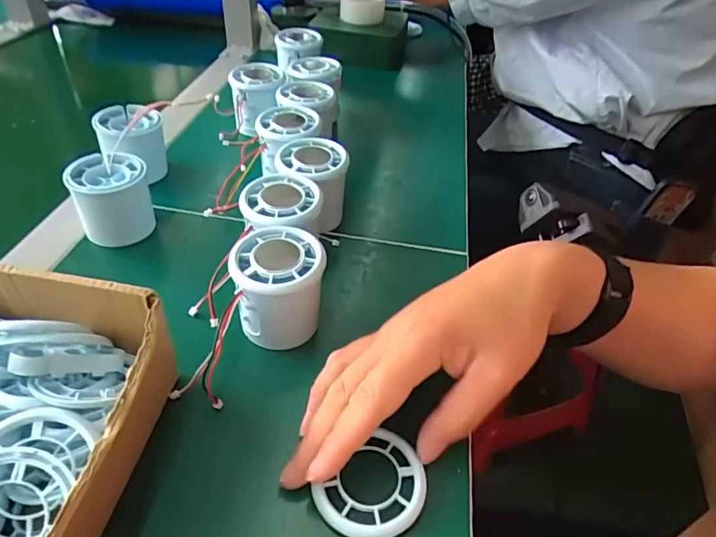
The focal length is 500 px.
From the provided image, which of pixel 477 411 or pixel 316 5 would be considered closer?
pixel 477 411

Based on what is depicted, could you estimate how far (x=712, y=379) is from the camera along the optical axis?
366mm

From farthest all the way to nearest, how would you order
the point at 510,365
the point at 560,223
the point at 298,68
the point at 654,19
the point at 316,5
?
the point at 316,5, the point at 654,19, the point at 298,68, the point at 560,223, the point at 510,365

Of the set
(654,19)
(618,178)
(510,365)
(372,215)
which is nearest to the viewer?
(510,365)

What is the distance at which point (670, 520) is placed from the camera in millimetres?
845

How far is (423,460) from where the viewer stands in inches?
10.51

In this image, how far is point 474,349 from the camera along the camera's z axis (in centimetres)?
25.5

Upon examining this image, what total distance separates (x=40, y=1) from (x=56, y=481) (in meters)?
0.796

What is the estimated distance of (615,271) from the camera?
305 millimetres

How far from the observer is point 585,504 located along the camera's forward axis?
0.890 m

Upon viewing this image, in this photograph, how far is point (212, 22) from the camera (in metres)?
0.740

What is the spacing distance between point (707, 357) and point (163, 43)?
0.875 meters

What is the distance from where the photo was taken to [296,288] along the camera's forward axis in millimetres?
287

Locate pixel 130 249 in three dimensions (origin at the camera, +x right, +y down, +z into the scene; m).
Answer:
(-0.175, -0.015, 0.385)

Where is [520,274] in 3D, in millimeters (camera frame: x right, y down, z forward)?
(88, 3, 275)

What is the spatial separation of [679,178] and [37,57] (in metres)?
0.929

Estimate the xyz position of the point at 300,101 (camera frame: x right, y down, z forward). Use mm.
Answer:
(-53, -155, 463)

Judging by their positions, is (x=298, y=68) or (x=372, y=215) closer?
(x=372, y=215)

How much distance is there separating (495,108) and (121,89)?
2.996 feet

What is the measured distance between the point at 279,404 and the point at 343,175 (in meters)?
0.175

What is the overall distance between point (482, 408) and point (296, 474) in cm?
9.9

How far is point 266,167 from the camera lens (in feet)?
1.459

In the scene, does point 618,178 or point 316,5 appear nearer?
point 618,178
